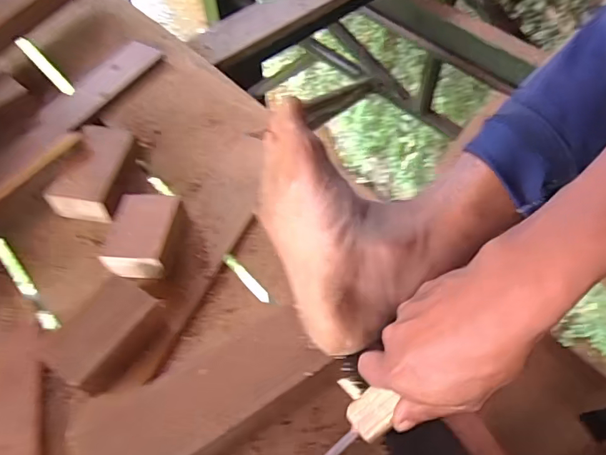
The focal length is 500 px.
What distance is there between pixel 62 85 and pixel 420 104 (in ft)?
3.522

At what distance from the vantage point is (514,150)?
1.313ft

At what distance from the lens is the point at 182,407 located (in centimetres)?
40.9

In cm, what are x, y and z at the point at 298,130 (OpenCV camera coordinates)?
(-0.4, -8.6, 44.3)

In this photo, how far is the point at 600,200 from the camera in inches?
10.33

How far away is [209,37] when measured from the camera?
2.712 feet

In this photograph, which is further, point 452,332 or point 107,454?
point 107,454

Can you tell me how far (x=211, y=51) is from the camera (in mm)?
813

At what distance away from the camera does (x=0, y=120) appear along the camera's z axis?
2.211 ft

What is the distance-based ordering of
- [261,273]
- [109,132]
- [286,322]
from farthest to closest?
[109,132] > [261,273] > [286,322]

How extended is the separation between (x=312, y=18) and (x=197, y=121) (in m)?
0.331

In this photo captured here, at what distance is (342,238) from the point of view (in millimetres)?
407

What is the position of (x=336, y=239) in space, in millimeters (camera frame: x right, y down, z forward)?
(27, 10, 409)

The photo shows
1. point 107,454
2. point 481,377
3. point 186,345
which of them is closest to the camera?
point 481,377

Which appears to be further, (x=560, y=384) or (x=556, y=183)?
(x=560, y=384)

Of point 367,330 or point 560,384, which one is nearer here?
point 367,330

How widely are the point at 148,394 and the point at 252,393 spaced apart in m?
0.086

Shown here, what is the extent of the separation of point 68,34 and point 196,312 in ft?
1.749

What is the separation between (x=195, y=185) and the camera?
640 millimetres

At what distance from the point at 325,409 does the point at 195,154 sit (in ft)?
1.213

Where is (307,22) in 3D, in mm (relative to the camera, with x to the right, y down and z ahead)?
(7, -362, 884)

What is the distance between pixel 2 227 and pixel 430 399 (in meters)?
0.538

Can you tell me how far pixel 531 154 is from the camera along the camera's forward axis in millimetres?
397
